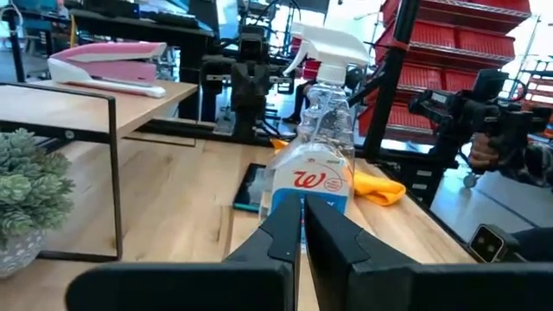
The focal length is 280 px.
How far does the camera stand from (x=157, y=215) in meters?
0.401

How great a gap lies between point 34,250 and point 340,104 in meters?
0.356

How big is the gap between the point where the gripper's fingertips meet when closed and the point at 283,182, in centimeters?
23.8

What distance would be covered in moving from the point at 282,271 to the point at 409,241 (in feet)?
1.493

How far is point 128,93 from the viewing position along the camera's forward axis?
1.445 feet

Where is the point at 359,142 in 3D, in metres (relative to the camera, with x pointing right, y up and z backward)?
(0.234, 0.044, -0.820)

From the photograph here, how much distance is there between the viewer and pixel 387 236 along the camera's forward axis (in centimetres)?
43.1

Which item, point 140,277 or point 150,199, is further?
point 150,199

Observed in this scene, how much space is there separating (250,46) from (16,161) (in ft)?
1.413

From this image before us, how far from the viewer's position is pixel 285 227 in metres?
0.075

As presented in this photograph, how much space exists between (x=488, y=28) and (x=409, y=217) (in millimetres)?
917

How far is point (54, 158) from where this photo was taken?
278 millimetres

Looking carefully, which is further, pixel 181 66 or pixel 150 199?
pixel 181 66

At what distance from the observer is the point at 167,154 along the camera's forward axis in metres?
0.616

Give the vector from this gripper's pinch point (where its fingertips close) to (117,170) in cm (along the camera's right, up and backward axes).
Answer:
(-17.4, 0.6, -17.1)

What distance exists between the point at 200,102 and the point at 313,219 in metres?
1.127

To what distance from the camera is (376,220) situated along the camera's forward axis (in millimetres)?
471

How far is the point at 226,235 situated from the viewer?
380mm

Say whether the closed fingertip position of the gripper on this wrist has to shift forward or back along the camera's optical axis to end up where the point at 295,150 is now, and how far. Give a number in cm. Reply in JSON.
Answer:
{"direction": "forward", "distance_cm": 23.1}

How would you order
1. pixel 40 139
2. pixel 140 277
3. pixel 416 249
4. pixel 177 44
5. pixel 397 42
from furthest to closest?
1. pixel 177 44
2. pixel 397 42
3. pixel 416 249
4. pixel 40 139
5. pixel 140 277

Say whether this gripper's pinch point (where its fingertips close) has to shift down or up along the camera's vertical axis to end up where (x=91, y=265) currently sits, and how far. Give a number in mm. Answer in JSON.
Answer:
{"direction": "down", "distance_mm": 97}

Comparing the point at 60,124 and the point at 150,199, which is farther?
the point at 150,199

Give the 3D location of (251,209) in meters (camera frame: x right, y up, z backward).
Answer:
(-0.045, -0.082, -0.448)

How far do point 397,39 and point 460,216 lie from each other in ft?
5.619

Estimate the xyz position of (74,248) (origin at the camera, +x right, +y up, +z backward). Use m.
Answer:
(-0.235, -0.104, -0.318)

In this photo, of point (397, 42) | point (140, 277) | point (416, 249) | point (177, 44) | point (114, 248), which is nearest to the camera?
point (140, 277)

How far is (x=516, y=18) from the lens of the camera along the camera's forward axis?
3.195 feet
